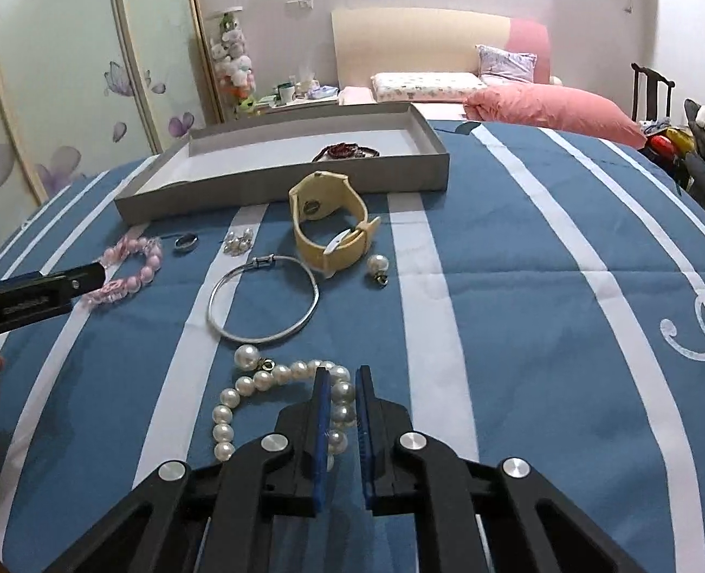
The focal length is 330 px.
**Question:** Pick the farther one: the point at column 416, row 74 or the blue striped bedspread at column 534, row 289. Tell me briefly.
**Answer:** Probably the point at column 416, row 74.

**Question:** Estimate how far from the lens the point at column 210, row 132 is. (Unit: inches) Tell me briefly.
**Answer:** 16.5 inches.

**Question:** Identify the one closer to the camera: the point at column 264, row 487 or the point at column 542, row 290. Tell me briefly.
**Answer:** It's the point at column 264, row 487.

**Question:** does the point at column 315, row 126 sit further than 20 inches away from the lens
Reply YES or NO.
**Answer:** NO.

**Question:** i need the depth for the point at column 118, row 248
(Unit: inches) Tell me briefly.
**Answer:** The point at column 118, row 248 sits about 9.8 inches away.

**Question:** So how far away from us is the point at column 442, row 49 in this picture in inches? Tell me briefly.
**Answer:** The camera is 66.8 inches from the point at column 442, row 49.

